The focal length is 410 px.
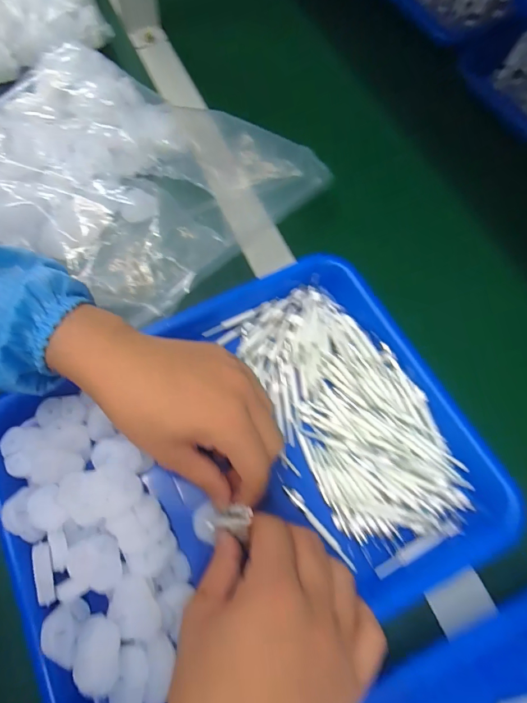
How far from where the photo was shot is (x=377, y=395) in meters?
0.333

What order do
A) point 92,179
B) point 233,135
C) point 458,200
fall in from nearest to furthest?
point 92,179
point 233,135
point 458,200

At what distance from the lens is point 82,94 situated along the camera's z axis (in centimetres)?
38.3

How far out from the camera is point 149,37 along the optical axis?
1.567 ft

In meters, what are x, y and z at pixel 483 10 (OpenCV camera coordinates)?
(0.240, -0.384, 0.515)

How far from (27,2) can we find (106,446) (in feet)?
1.537

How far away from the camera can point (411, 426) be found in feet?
1.061

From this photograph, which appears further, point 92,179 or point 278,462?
point 92,179

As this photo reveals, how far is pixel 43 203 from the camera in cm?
34.5

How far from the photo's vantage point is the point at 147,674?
9.66 inches

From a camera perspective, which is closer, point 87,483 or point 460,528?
point 87,483

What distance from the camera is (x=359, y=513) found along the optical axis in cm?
30.6

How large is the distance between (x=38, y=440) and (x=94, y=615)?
124 millimetres

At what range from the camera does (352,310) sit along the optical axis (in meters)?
0.368

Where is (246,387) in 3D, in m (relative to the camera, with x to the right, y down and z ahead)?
(-0.014, 0.024, 0.271)

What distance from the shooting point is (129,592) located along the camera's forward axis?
255mm

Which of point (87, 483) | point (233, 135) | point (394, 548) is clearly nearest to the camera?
point (87, 483)

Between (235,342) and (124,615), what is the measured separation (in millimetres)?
211

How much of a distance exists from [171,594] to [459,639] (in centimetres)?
18.1

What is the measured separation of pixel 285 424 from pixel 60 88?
15.40 inches

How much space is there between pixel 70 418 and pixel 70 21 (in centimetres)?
42.8

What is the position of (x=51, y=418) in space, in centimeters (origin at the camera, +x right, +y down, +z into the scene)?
(-16.5, 5.3, 29.7)

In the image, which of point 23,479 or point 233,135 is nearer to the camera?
point 23,479
